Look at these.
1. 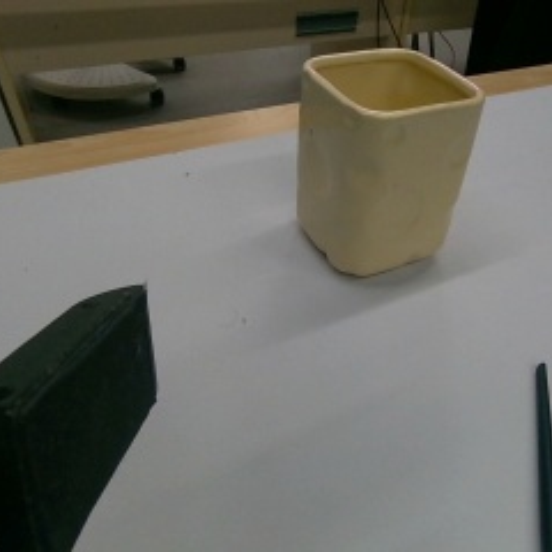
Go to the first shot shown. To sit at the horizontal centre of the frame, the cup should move left.
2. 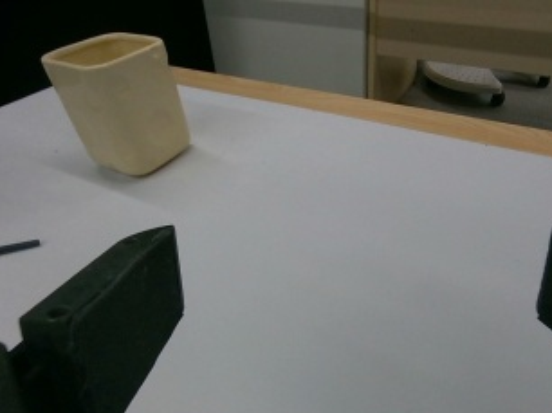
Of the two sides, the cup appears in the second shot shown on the left.
